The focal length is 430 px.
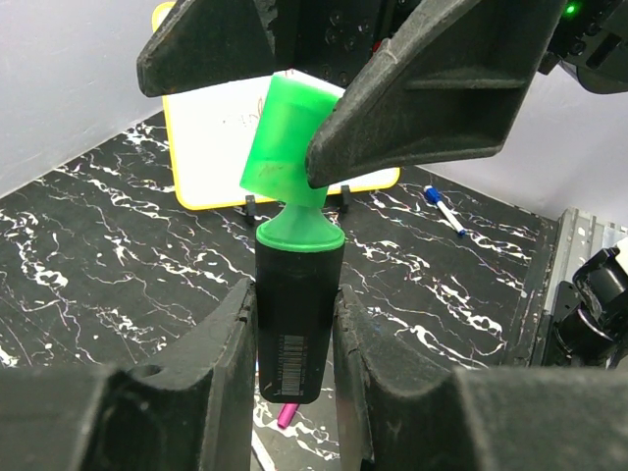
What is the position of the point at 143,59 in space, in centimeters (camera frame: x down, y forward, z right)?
(-5.7, 13.5, -5.5)

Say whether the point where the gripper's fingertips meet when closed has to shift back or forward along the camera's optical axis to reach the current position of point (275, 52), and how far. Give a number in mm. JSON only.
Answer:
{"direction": "forward", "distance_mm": 28}

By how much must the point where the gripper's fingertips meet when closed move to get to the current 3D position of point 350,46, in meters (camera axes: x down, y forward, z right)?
(-0.096, 0.024, 0.021)

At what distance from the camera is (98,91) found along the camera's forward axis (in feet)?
2.237

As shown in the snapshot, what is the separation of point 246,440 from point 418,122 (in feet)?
0.316

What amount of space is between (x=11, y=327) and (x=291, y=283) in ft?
1.594

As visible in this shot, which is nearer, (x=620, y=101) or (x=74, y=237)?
(x=74, y=237)

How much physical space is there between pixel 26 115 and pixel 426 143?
2.165 feet

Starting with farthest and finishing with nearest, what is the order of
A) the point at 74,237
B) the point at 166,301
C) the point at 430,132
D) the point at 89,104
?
the point at 89,104, the point at 74,237, the point at 166,301, the point at 430,132

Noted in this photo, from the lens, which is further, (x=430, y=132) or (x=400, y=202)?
(x=400, y=202)

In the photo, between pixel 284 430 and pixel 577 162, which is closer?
pixel 284 430

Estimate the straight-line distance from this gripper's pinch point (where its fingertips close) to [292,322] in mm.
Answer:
18

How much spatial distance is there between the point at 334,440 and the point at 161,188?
1.462 ft

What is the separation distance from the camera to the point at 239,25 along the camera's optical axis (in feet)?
0.513

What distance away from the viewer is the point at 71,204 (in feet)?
1.995

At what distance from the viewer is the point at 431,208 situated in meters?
0.707

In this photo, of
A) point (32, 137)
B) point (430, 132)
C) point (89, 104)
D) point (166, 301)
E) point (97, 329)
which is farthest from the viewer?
point (89, 104)

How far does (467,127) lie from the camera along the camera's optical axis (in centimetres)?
14.1

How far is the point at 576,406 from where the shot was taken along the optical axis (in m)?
0.032

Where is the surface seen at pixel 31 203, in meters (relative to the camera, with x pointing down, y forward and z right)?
(-0.046, 0.600, -0.410)

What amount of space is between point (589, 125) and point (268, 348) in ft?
2.308

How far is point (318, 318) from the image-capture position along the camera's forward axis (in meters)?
0.134

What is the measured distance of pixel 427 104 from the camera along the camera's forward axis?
0.121 metres

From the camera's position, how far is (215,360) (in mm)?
80

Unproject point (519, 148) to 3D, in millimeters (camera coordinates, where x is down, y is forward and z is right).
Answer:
(-146, 723, 346)

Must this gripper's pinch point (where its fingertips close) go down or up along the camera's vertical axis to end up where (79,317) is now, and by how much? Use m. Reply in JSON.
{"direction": "down", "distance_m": 0.077}

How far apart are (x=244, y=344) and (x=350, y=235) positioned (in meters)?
0.547
